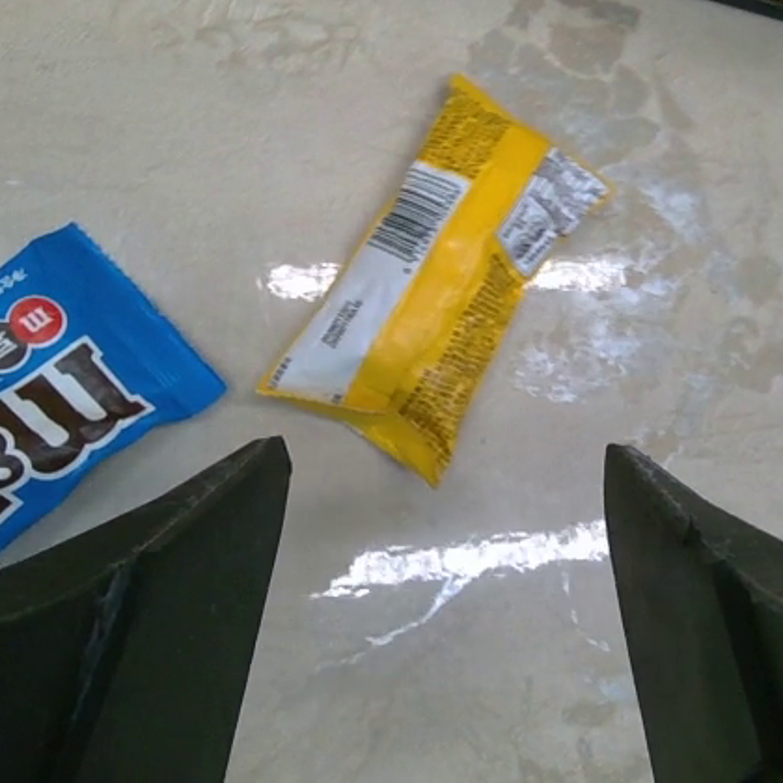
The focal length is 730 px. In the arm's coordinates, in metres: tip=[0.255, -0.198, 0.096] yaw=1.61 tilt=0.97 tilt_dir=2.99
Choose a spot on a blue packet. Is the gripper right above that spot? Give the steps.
Blue packet: at (54, 364)
Spot straight below the gripper: (387, 445)
Gap right in the picture ≈ -0.090 m
Gap up in the picture ≈ 0.023 m
Picture right, in the arm's axes = (cos(yaw), sin(yaw)) = (cos(1.61), sin(1.61)) = (-0.039, 0.999)
Picture up, in the arm's axes = (-sin(yaw), cos(yaw)) = (-0.999, -0.039)
Move = gap right × picture right + gap up × picture up = -0.090 × (-0.039, 0.999) + 0.023 × (-0.999, -0.039) = (-0.019, -0.091) m
Goal = tip + move = (0.255, -0.198) + (-0.019, -0.091) = (0.236, -0.289) m
Distance to move = √((-0.019)² + (-0.091)²) = 0.093 m
Lined up (within 0.02 m)? 0.093 ≥ 0.02, so no
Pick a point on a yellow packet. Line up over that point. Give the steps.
Yellow packet: at (390, 358)
Spot straight below the gripper: (387, 445)
Gap right in the picture ≈ -0.002 m
Gap up in the picture ≈ 0.025 m
Picture right, in the arm's axes = (cos(yaw), sin(yaw)) = (cos(1.61), sin(1.61)) = (-0.039, 0.999)
Picture up, in the arm's axes = (-sin(yaw), cos(yaw)) = (-0.999, -0.039)
Move = gap right × picture right + gap up × picture up = -0.002 × (-0.039, 0.999) + 0.025 × (-0.999, -0.039) = (-0.025, -0.003) m
Goal = tip + move = (0.255, -0.198) + (-0.025, -0.003) = (0.230, -0.201) m
Distance to move = √((-0.025)² + (-0.003)²) = 0.025 m
Already lined up (within 0.02 m)? 0.025 ≥ 0.02, so no
